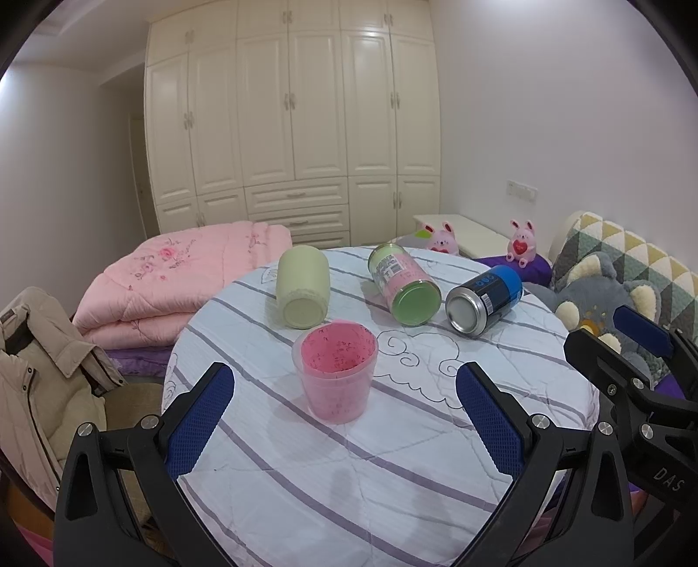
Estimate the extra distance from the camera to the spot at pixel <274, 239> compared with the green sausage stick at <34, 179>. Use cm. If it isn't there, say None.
None
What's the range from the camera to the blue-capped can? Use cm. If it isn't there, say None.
27.5 centimeters
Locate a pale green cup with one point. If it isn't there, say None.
<302, 287>
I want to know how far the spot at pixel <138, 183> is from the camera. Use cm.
252.5 centimeters
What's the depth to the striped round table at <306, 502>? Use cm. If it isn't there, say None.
14.4 centimeters
